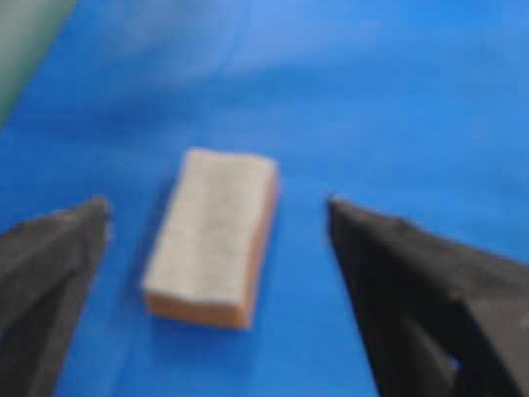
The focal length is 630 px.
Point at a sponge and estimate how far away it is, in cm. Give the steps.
Position in the image: (213, 236)
Edges: (192, 323), (226, 153)
Apparent size = √((226 - 192)² + (323 - 153)²) = 173 px
True size ≈ 10.1 cm
Depth = focal length · true size / apparent size = 630 · 10.1 / 173 = 36.8 cm
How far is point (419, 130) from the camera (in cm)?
41.7
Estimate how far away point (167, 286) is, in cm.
32.3
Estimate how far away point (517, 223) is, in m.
0.359
